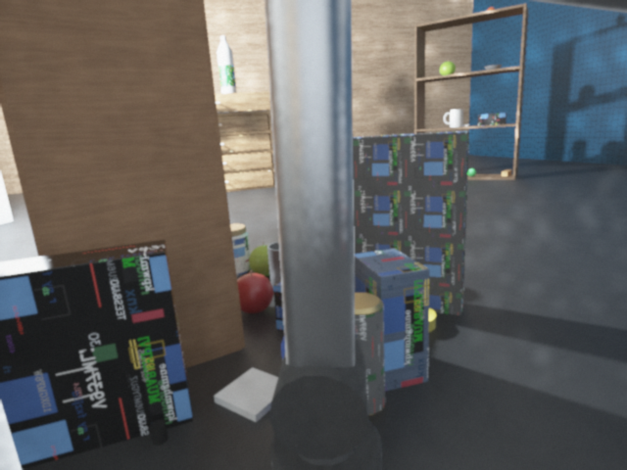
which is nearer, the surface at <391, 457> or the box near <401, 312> Closer: the surface at <391, 457>
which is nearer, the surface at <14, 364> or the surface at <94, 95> Closer: the surface at <14, 364>
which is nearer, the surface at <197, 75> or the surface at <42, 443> Closer: the surface at <42, 443>
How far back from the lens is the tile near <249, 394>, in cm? That's 49.6 cm.
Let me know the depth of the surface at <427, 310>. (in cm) The surface at <427, 310> sits about 48.6 cm away.
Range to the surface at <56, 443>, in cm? Close to 41.9 cm.
